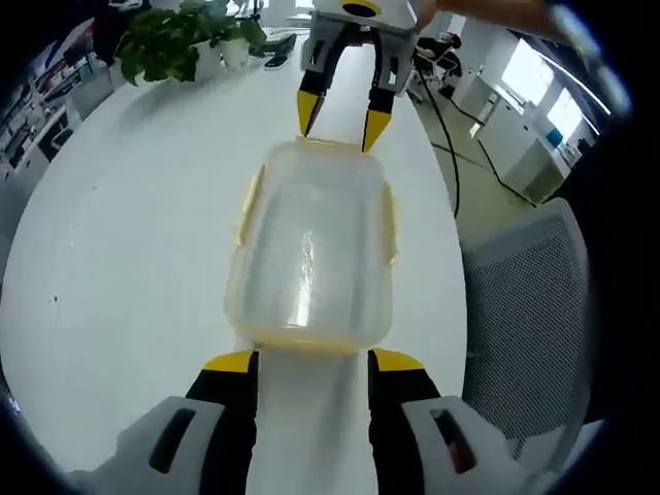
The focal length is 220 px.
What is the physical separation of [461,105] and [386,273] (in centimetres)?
362.2

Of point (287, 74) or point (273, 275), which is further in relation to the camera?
point (287, 74)

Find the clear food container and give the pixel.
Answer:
[309, 248]

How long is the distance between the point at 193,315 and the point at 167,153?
263 mm

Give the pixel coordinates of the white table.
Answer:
(133, 248)

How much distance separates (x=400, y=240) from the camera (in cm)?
24.5

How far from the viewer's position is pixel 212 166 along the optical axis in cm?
25.5

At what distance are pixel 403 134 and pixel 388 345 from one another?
35.4 centimetres

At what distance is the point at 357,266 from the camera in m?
0.22

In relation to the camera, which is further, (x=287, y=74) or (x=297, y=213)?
(x=287, y=74)

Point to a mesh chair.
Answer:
[526,309]

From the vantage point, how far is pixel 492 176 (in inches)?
68.27

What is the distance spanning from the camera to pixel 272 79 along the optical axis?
0.39 meters

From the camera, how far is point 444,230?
0.26 metres

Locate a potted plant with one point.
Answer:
[182, 41]

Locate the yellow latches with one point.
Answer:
[248, 202]

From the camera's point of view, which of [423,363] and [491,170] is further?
[491,170]

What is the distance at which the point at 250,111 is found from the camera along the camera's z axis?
318 mm

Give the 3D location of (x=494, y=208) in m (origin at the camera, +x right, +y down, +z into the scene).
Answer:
(1.568, -0.375, 1.519)

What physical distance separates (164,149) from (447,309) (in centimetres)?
47.1

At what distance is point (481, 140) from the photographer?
1.98 m

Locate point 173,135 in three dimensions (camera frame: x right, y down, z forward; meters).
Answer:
(-0.261, -0.200, 0.278)
